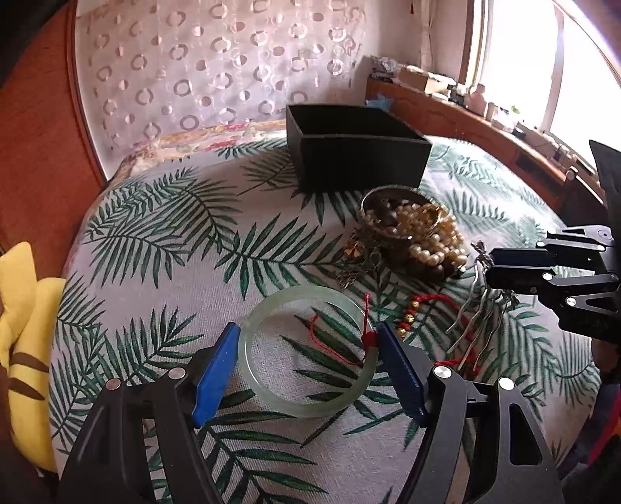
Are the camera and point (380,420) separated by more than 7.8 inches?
no
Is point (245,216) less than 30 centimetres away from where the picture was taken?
yes
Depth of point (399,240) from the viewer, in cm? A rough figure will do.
It's 15 centimetres away.
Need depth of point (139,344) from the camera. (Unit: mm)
Roughly 116 millimetres from the viewpoint.
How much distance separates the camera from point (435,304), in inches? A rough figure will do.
Somewhere near 6 inches.
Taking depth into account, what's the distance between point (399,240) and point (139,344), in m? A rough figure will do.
I'd say 0.18 metres.
